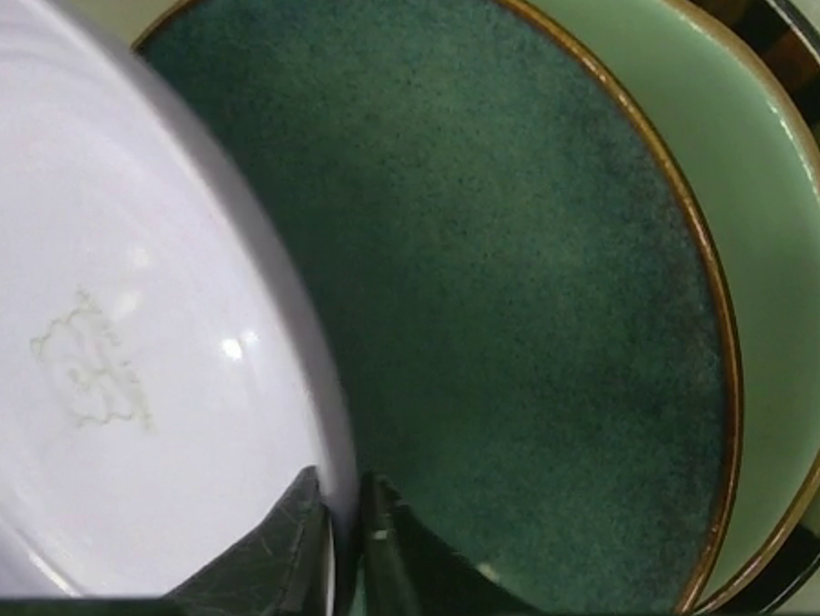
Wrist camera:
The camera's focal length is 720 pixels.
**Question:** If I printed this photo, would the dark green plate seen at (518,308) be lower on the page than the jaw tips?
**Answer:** No

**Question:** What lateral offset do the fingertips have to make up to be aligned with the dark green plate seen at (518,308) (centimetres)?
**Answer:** 4.1 centimetres right

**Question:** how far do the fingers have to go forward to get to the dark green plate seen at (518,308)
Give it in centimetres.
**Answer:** About 4.1 centimetres

